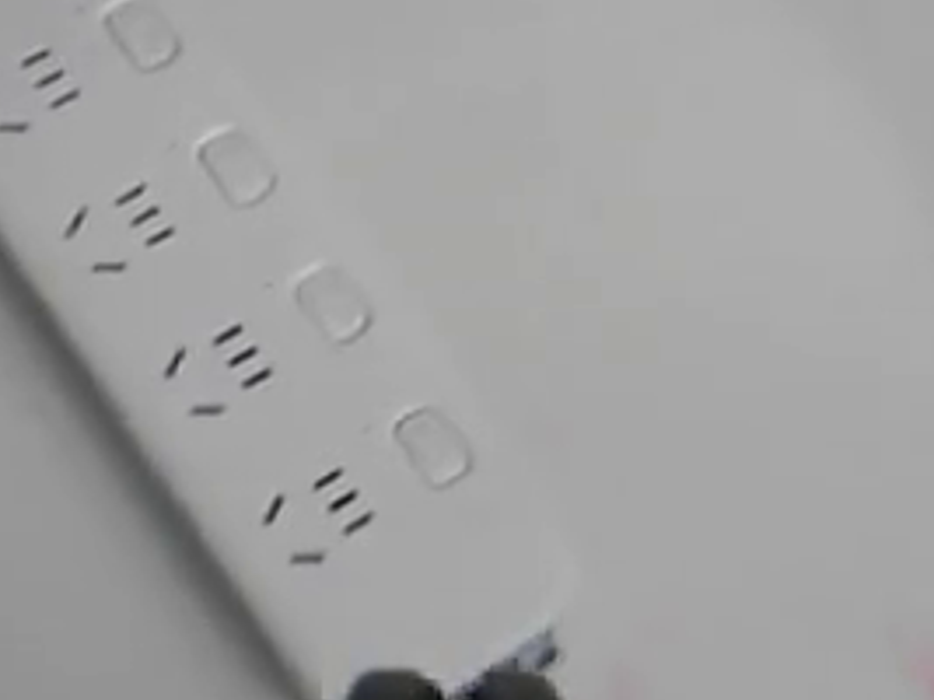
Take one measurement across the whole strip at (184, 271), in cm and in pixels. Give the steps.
Real span ≈ 6.8 cm
Edges: (72, 346), (302, 193)
Span in the image = √((302 − 72)² + (346 − 193)²) = 276 px
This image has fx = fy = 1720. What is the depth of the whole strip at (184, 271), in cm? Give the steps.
Distance from the camera = focal length × real span ÷ span in the image = 1720 × 6.8 ÷ 276 = 42.4 cm
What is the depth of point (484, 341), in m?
0.442
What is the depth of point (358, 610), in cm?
38.9
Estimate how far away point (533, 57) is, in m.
0.468
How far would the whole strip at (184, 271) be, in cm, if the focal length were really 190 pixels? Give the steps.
Distance from the camera = focal length × real span ÷ span in the image = 190 × 6.8 ÷ 276 = 4.7 cm
